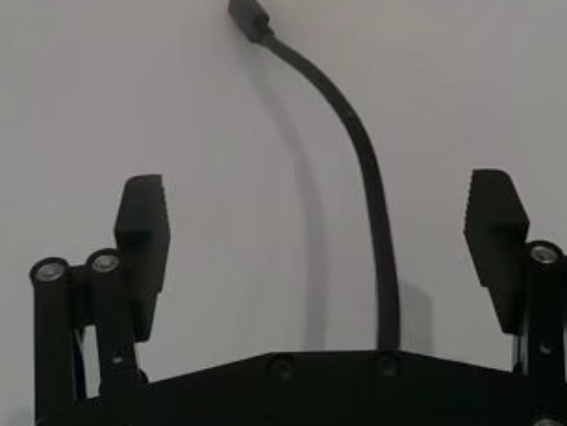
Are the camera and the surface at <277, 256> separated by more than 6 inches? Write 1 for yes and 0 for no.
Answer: 1
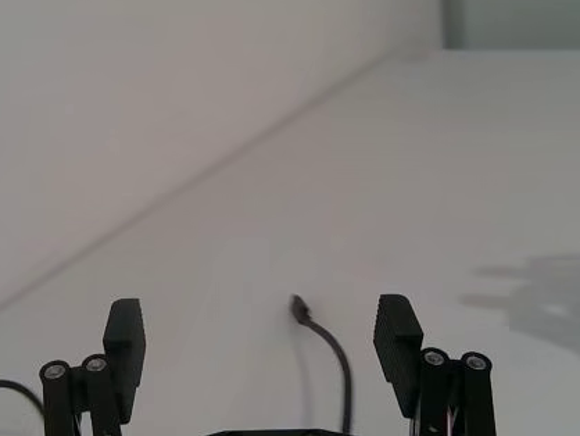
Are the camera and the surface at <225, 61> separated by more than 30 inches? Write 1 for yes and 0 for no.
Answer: 0
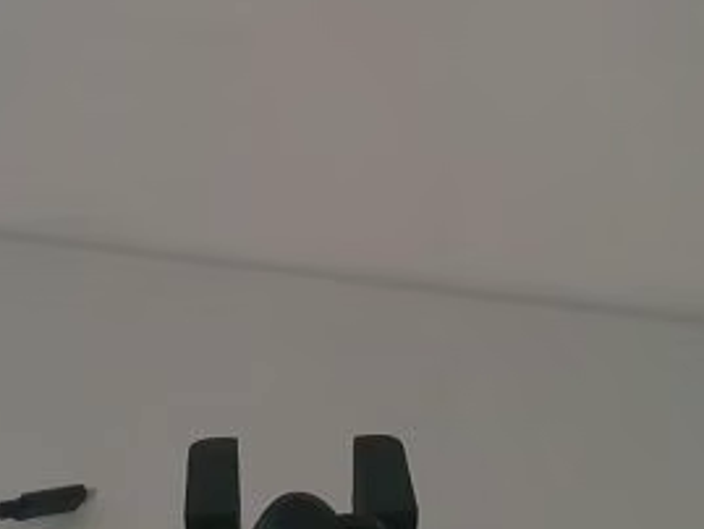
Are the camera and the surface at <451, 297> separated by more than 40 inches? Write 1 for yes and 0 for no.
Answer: 0
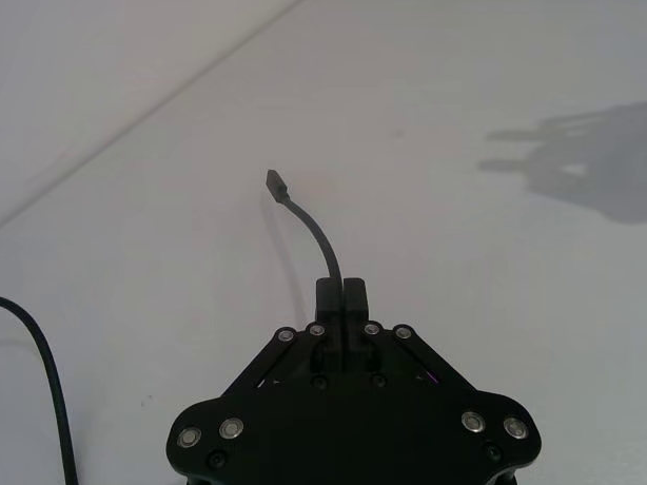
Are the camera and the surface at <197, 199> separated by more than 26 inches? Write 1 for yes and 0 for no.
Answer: 0
